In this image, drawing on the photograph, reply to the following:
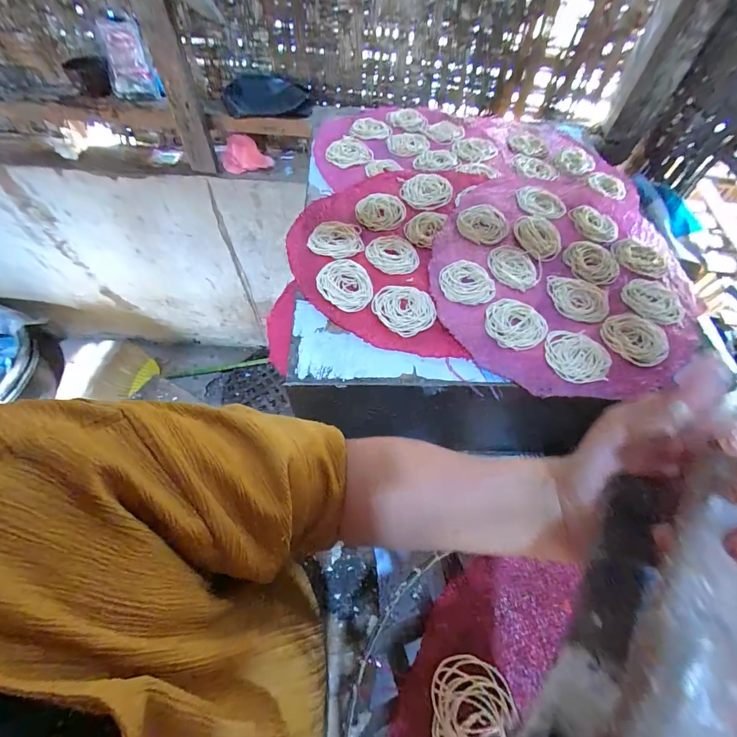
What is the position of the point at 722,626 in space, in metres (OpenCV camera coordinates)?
(0.106, 0.077, 0.109)

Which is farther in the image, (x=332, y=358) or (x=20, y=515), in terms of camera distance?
(x=332, y=358)

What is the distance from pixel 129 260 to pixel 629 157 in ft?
4.669

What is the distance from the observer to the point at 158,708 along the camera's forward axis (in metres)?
0.145

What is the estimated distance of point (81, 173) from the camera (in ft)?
3.009

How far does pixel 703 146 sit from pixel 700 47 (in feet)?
0.584

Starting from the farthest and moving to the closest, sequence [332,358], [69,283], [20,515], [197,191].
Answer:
1. [69,283]
2. [197,191]
3. [332,358]
4. [20,515]

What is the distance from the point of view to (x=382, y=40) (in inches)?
30.73

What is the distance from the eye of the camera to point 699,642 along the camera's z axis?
0.109m

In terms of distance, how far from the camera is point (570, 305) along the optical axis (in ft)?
1.506

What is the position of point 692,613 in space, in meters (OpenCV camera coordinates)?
(0.101, 0.076, 0.113)

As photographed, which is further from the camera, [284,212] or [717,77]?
[284,212]

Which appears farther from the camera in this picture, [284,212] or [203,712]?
[284,212]

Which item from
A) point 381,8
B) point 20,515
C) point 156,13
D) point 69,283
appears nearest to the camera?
point 20,515

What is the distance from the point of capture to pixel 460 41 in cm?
79.1

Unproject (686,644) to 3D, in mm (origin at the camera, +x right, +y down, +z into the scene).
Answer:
(97, 84, 111)

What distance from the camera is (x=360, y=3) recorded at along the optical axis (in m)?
0.736

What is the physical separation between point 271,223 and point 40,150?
1.915 ft

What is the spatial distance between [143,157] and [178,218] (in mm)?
160

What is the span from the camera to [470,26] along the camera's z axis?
771 mm

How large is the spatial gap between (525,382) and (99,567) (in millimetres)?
392

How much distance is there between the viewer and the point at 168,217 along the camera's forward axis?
1.013 m

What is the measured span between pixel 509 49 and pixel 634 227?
0.546 metres
